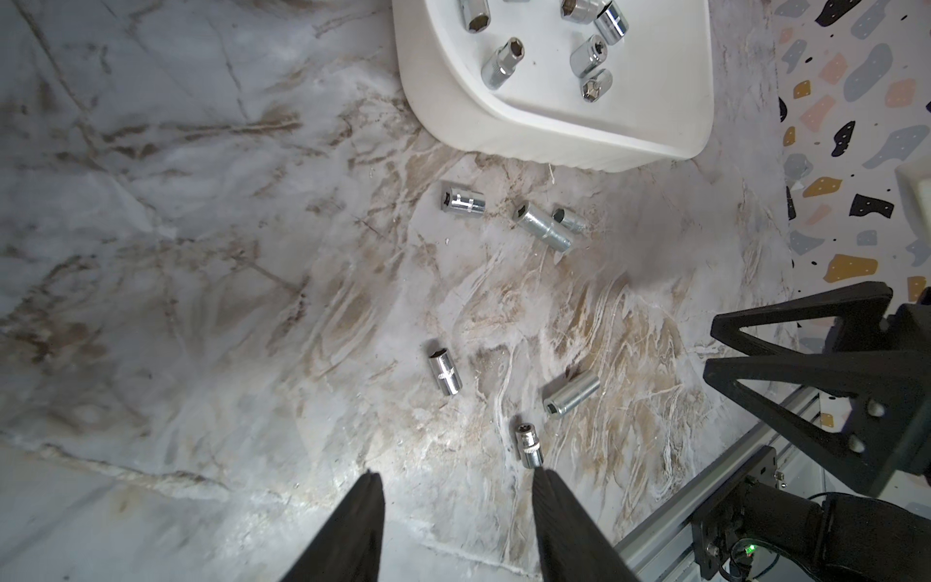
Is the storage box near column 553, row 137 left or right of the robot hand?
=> I'd say right.
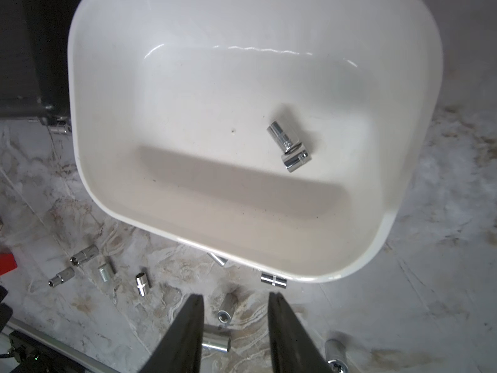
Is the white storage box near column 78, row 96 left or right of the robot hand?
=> I'd say left.
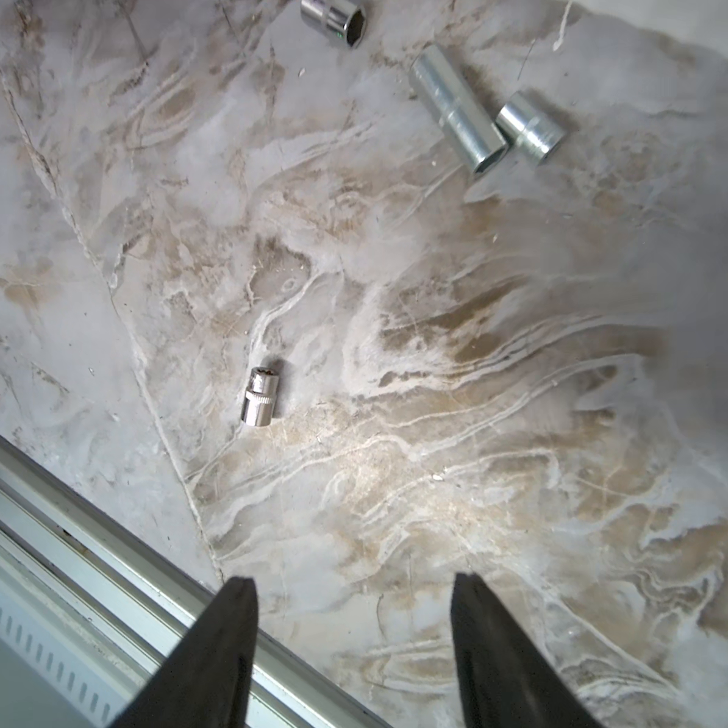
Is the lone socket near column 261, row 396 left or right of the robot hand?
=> I'd say left.
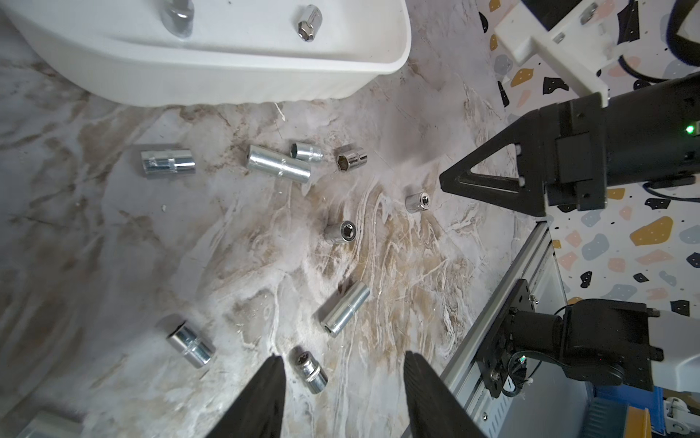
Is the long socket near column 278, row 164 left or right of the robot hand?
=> I'd say left.
